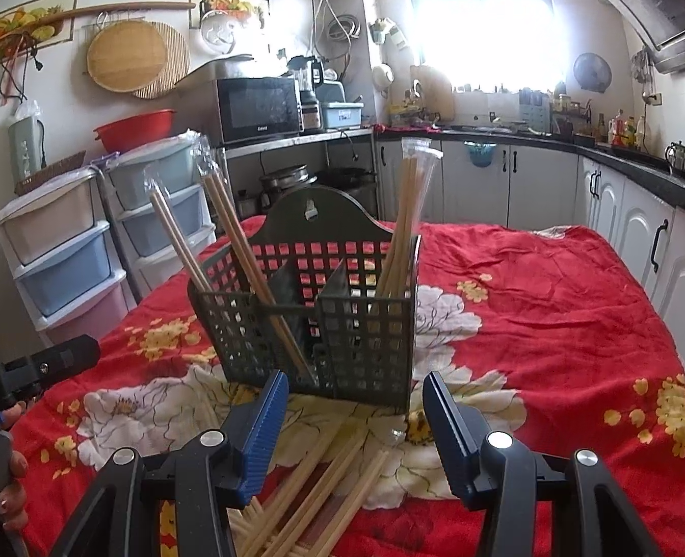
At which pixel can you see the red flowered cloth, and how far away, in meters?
(562,313), 0.291 meters

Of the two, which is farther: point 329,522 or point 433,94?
point 433,94

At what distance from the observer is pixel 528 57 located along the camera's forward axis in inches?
60.70

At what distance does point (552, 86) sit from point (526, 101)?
26.1 centimetres

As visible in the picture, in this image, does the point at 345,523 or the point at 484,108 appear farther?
the point at 484,108

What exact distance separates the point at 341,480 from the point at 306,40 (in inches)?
89.14

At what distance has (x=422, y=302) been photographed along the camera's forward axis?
35.5cm

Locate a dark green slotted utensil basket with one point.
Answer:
(318, 323)

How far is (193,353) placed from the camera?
32.2 cm

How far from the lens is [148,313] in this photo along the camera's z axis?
412 millimetres

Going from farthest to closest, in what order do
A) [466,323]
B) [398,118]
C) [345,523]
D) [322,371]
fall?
[398,118], [466,323], [322,371], [345,523]

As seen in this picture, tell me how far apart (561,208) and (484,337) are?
1663 mm

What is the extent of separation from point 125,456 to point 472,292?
1.217 ft

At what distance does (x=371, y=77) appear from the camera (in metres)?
1.899

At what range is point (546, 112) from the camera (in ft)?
5.234

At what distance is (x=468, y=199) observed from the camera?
1737mm

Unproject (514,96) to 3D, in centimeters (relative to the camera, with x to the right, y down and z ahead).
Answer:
(118.9, -131.9, 169.8)

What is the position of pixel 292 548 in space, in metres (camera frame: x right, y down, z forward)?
(-0.032, 0.156, 0.130)

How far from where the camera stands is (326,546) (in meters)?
0.130
